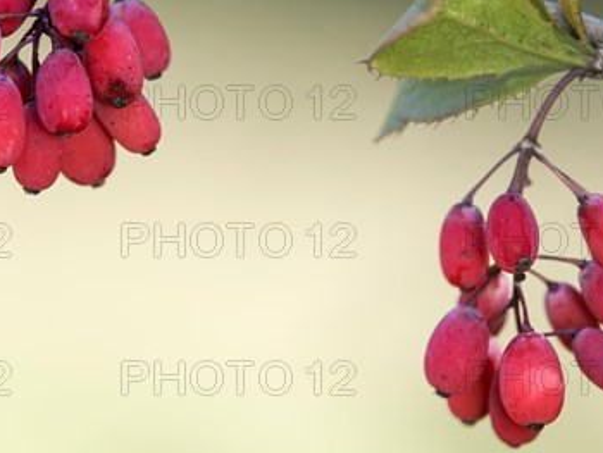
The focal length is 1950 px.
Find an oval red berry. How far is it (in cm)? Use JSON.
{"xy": [464, 247], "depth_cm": 20.7}
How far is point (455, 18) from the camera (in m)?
0.19
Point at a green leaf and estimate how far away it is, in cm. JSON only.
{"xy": [472, 26], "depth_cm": 19.6}
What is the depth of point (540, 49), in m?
0.20
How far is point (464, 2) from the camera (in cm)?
19.4
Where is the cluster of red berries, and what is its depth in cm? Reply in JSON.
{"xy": [567, 310], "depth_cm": 22.0}
